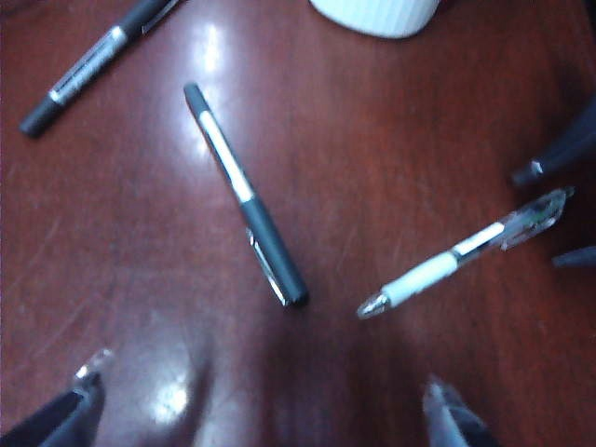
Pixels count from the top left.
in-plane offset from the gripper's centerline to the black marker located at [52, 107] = 127 mm left, 24 mm up
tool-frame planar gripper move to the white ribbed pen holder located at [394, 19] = 60 mm right, 64 mm up
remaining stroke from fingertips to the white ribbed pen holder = 218 mm
